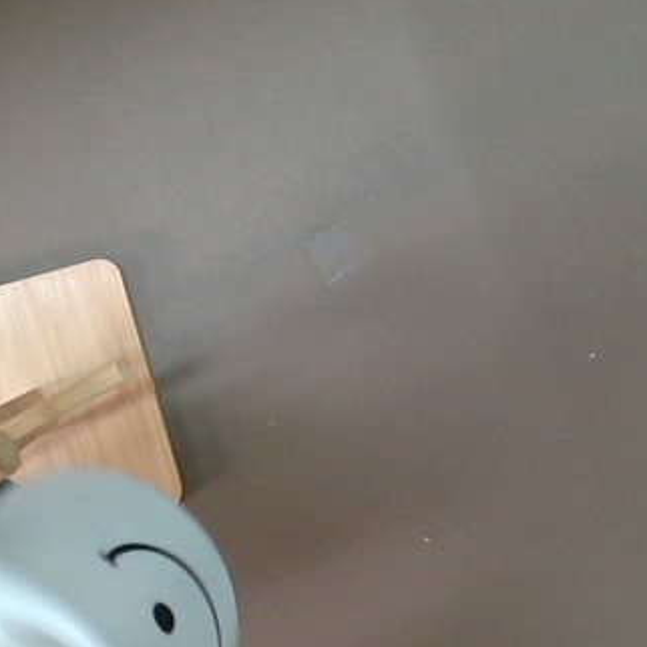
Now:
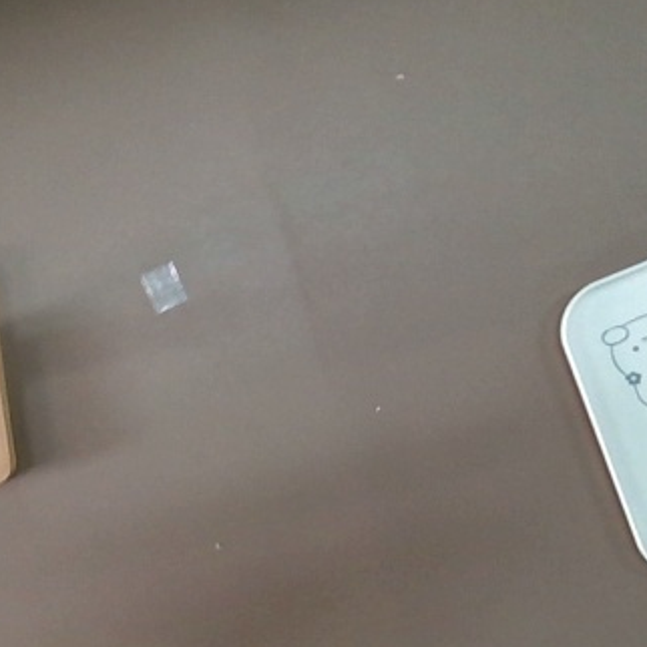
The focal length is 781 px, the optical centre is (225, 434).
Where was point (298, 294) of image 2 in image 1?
[489, 236]
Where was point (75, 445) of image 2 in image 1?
[250, 451]
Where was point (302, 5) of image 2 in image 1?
out of view
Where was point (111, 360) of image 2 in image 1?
[280, 346]
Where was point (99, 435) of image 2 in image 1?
[277, 435]
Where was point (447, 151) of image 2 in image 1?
[645, 41]
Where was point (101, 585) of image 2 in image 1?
[300, 604]
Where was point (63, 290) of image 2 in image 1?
[212, 272]
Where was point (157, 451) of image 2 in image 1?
[347, 442]
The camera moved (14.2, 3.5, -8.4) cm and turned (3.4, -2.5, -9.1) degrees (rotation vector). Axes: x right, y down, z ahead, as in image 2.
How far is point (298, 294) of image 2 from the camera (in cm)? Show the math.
In image 1: (489, 236)
Lens distortion: small
Without the rotation = (489, 236) rotated by (-3.4, 2.5, 9.1) degrees = (549, 329)
Shift in x = 549 − 298 = 251 px
Pixels from centre = 549 − 225 = 324 px
Depth = (focal length × move right − pixels from centre × move ahead) / shift = (781 × 14.2 − 324 × (-8.4)) / 251 = (11090.2 − (-2721.6)) / 251 = 13811.8 / 251 = 55.0 cm
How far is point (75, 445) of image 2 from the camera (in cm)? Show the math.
In image 1: (250, 451)
Lens distortion: small
Without the rotation = (250, 451) rotated by (-3.4, 2.5, 9.1) degrees = (277, 504)
Shift in x = 277 − 75 = 202 px
Pixels from centre = 277 − 225 = 52 px
Depth = (focal length × move right − pixels from centre × move ahead) / shift = (781 × 14.2 − 52 × (-8.4)) / 202 = (11090.2 − (-436.8)) / 202 = 11527 / 202 = 57.1 cm
